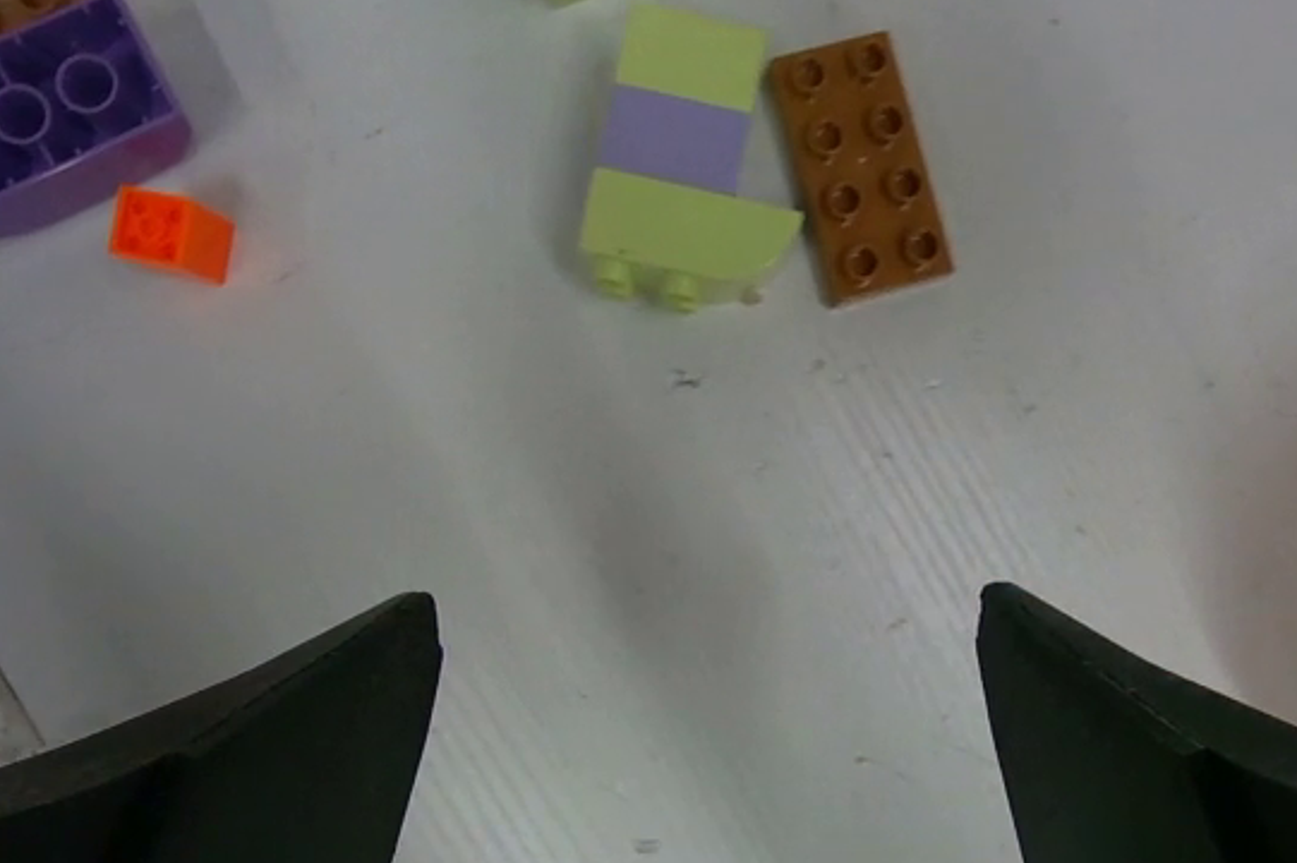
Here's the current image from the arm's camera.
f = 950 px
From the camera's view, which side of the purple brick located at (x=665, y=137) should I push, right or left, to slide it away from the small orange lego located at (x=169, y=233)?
Left
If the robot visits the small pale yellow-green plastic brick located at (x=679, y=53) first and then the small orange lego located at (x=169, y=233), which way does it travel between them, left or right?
Left
